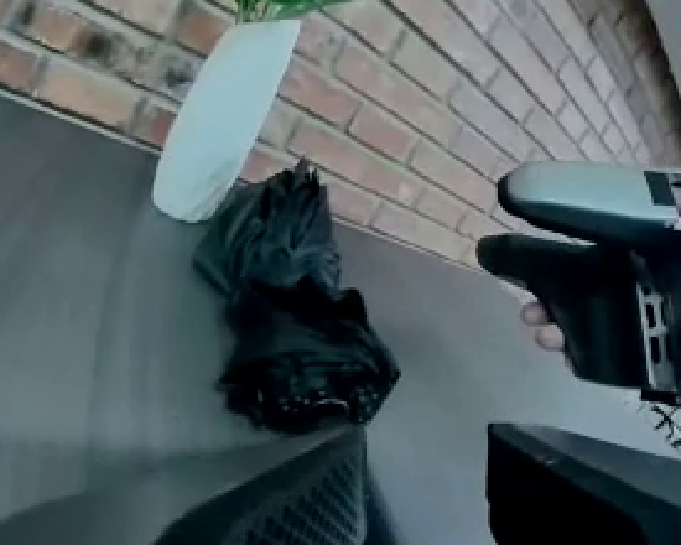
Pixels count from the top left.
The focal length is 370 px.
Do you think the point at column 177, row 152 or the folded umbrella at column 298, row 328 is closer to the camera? folded umbrella at column 298, row 328
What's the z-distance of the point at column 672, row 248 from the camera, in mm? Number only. 118
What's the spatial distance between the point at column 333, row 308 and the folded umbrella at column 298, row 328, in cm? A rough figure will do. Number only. 2
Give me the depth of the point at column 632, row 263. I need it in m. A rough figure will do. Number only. 0.14
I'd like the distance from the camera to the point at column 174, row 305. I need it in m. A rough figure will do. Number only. 0.26
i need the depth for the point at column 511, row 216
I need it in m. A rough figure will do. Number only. 0.74
